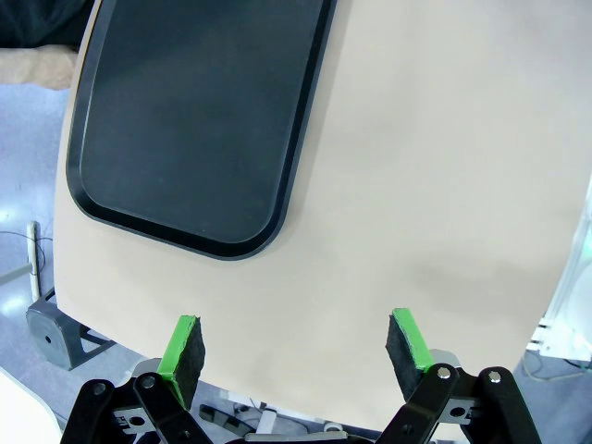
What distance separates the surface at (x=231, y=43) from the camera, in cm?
28.0 cm.
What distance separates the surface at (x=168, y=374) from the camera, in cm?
9.4 cm.
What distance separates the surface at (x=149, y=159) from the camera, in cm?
31.6 cm.
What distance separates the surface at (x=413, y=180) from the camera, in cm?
28.6 cm.
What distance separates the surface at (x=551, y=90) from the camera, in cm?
24.3 cm.
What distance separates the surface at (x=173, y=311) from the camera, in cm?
35.2 cm.
